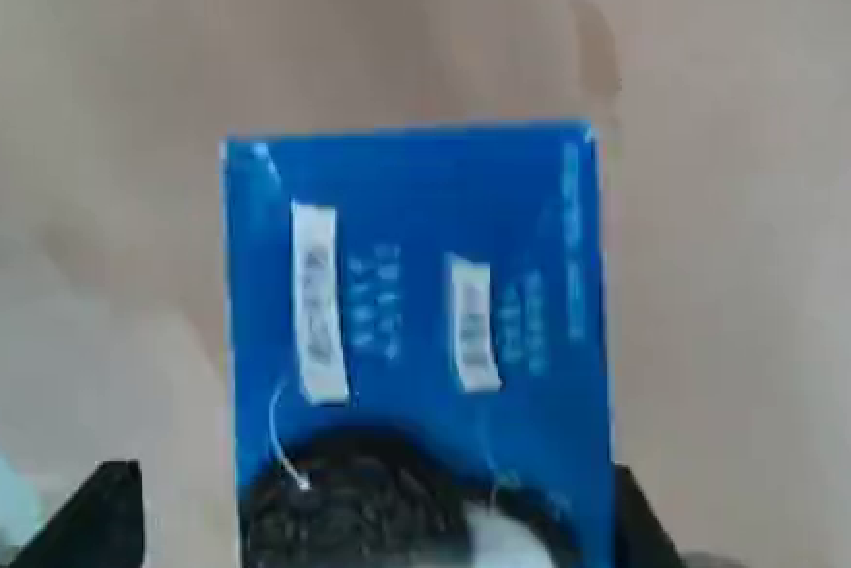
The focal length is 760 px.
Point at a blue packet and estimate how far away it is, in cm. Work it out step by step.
Pixel: (425, 425)
Edge pixels: (235, 416), (607, 400)
Size in the image = √((607 − 235)² + (416 − 400)²) = 372 px
Physical size ≈ 6.6 cm
Depth = focal length × physical size / size in the image = 760 × 6.6 / 372 = 13.5 cm
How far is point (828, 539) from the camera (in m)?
0.55
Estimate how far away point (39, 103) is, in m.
0.57
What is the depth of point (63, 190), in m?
0.60
